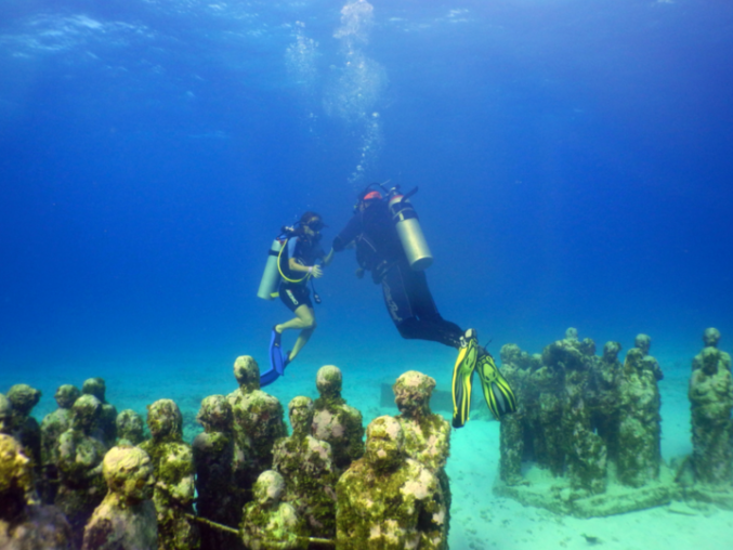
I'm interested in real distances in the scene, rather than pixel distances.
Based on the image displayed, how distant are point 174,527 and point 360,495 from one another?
1139 mm

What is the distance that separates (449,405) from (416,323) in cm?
496

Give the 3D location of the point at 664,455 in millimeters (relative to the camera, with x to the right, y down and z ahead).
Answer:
(5630, 3415, 7172)

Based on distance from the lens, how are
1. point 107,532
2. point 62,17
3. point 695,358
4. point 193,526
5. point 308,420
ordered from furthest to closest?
point 62,17
point 695,358
point 308,420
point 193,526
point 107,532

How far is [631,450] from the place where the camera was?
5.69 meters

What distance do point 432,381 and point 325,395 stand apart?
0.85 meters

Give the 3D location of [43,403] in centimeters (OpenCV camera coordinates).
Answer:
(-1181, 471, 1385)

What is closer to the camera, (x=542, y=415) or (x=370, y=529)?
(x=370, y=529)

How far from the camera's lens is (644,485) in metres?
5.68

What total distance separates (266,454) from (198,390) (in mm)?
14186

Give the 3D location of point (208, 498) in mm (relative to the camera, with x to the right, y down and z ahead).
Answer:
(-1090, 1545, 2612)

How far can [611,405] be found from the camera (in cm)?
576

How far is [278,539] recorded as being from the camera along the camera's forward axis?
208cm

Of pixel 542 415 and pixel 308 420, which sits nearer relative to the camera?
pixel 308 420

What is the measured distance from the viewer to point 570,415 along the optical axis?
5733mm

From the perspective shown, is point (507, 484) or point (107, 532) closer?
point (107, 532)

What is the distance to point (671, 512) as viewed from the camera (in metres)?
5.47

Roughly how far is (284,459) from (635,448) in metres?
5.73

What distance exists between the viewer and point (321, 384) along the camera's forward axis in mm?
2966

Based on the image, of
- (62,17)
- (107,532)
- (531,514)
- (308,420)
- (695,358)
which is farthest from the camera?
(62,17)

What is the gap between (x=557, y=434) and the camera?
6006 millimetres

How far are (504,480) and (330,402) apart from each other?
4847 millimetres

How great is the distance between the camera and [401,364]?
2069cm
